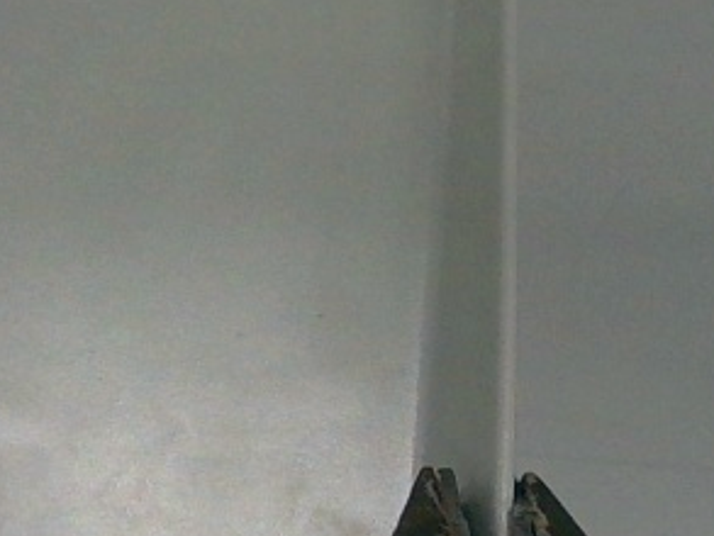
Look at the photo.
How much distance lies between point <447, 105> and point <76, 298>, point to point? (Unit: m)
Around 0.055 m, point to point.
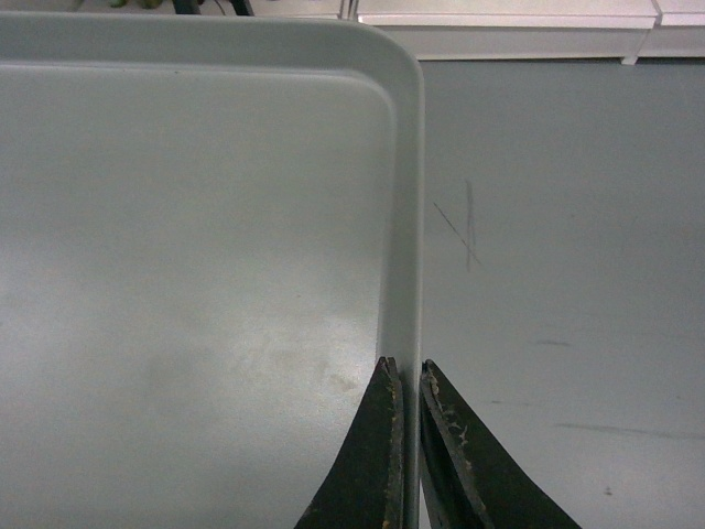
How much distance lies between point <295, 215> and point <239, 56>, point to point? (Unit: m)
Around 0.068 m, point to point.
